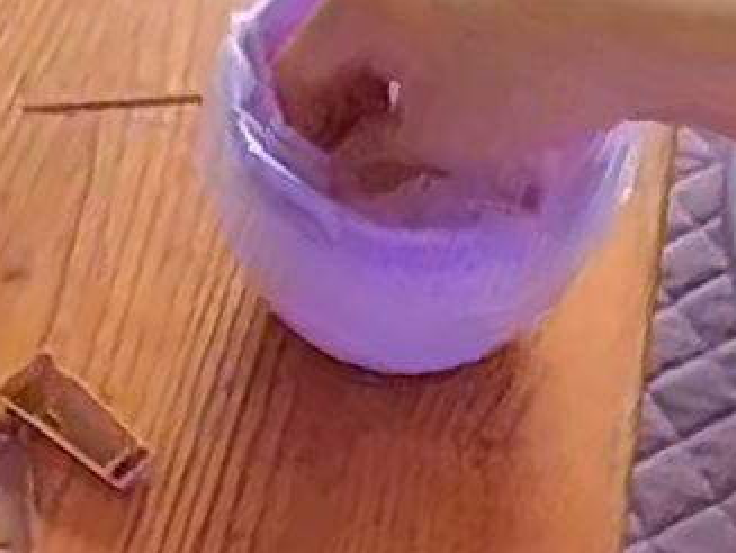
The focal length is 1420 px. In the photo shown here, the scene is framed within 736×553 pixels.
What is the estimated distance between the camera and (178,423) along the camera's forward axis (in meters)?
0.420

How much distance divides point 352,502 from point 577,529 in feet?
0.221

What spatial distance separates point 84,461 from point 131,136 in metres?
0.131

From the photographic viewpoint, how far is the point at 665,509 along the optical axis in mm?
547

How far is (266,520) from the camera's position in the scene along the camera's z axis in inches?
15.93

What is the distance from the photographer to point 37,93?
0.497 meters

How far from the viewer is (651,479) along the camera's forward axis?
552mm

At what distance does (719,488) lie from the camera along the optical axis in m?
0.546

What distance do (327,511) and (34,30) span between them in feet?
0.718

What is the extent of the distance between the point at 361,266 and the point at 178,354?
8.3 centimetres

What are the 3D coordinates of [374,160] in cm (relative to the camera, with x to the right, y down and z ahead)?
(0.2, -3.1, 39.2)

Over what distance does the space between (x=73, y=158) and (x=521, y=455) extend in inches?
7.13

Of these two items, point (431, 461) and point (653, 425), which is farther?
point (653, 425)

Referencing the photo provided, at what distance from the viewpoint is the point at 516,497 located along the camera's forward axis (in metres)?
0.420

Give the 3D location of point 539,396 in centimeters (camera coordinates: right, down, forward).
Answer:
(5.3, 3.7, 44.1)

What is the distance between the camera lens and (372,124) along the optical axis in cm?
38.6

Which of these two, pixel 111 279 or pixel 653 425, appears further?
pixel 653 425

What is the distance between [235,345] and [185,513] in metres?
0.058

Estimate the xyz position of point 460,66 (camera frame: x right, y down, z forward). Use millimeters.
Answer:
(23, -53, 365)

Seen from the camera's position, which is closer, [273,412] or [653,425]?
[273,412]

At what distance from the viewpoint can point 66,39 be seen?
51.7 centimetres
